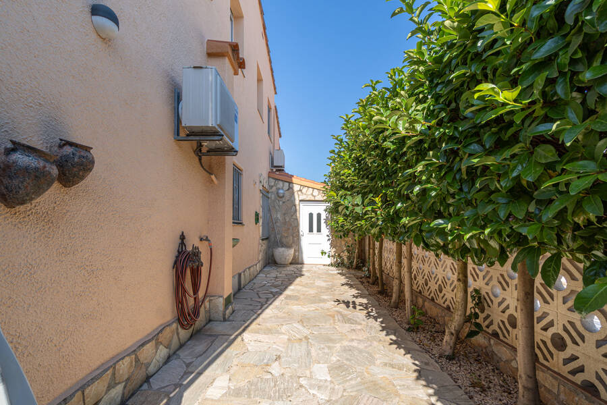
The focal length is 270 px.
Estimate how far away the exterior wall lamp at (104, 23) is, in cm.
172.9
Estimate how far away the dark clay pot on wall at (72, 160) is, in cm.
145.5
